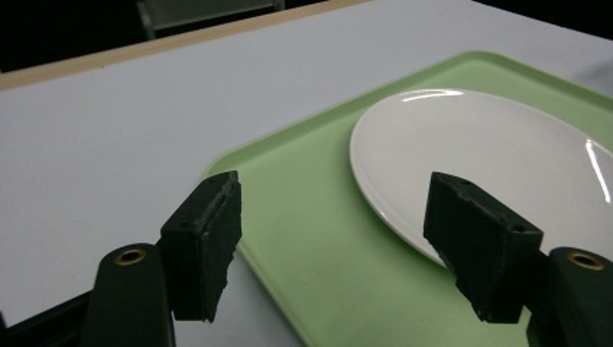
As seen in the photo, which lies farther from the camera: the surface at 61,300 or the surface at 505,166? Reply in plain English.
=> The surface at 505,166, I'd say.
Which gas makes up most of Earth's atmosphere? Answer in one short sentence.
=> Nitrogen makes up most of Earth's atmosphere.
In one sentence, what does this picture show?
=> A robot gripper's two dark fingers are held over a white surface where a white plate sits on a light green tray.
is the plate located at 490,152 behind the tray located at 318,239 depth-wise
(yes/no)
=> Yes.
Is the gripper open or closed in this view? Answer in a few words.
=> It is open.
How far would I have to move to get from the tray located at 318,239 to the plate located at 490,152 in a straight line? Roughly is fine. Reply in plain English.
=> Around 18 cm, point to point.
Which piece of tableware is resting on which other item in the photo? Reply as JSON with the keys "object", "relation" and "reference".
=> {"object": "white plate", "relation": "on", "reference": "light green tray"}
